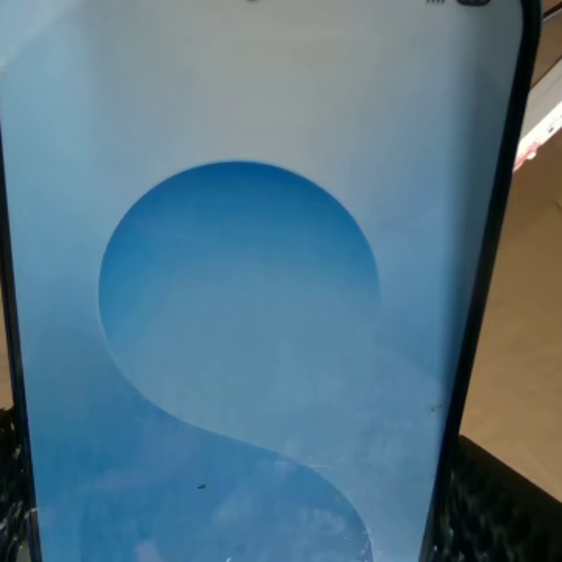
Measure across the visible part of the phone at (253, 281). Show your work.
True span: about 7.4 cm
Edges: (3, 281), (487, 281)
Apparent span = 487 - 3 = 484 px
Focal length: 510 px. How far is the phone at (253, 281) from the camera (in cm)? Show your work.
Distance = focal length * true span / apparent span = 510 * 7.4 / 484 = 7.8 cm
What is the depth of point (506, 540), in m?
0.07
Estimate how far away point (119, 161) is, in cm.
7.2
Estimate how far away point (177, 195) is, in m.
0.07
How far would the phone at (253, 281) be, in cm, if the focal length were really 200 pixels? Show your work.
Distance = focal length * true span / apparent span = 200 * 7.4 / 484 = 3.1 cm
